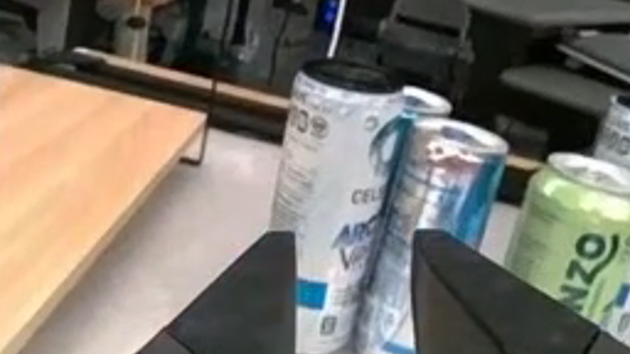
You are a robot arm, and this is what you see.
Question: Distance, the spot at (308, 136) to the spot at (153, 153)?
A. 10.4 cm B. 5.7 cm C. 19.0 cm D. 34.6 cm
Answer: C

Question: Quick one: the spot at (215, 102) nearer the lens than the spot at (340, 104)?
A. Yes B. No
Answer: B

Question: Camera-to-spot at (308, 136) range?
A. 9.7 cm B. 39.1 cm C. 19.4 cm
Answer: B

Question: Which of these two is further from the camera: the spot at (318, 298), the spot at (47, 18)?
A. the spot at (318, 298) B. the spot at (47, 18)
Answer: B

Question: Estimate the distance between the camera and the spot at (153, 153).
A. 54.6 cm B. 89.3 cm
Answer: A

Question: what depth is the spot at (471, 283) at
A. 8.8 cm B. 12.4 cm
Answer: A

